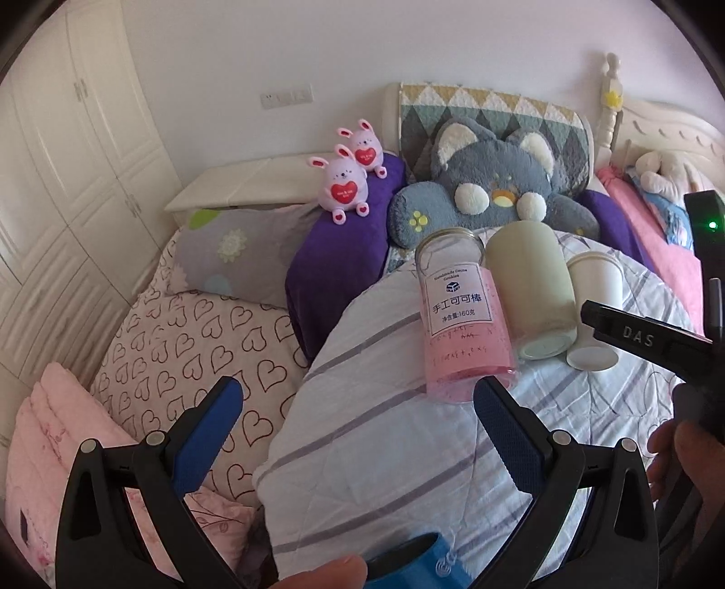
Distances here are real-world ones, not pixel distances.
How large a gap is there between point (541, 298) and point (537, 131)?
80.1 centimetres

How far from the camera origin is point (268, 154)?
4.005 feet

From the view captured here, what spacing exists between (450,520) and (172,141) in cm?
195.4

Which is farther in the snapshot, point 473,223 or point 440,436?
point 473,223

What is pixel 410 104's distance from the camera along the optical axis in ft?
2.39

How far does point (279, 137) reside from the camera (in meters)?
1.13

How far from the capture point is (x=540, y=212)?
62.5 cm

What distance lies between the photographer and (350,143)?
0.67m

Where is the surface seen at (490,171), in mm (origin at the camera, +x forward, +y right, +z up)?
(646, 368, 346)

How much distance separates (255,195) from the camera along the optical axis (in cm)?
100.1

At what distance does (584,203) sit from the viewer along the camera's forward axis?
0.62 metres

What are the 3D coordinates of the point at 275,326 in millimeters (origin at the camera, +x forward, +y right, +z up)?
(799, -240, -83)

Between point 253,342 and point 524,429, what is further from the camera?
point 253,342

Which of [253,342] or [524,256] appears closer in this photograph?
[524,256]

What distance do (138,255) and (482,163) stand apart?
1782 mm

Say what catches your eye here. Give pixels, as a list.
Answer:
- clear jar (458, 313)

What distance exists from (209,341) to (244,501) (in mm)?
502

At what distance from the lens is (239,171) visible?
1.20 metres
